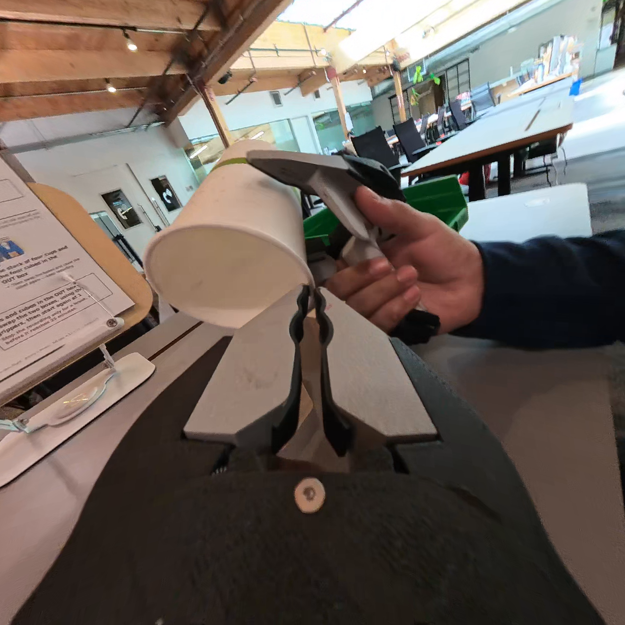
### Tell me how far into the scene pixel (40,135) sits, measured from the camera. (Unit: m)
4.761 m.

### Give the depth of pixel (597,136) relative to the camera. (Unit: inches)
125.8 in.

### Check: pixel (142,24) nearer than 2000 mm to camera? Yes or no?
No.

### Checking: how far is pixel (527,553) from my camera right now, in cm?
4.6 cm.

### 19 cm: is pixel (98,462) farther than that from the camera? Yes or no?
Yes.

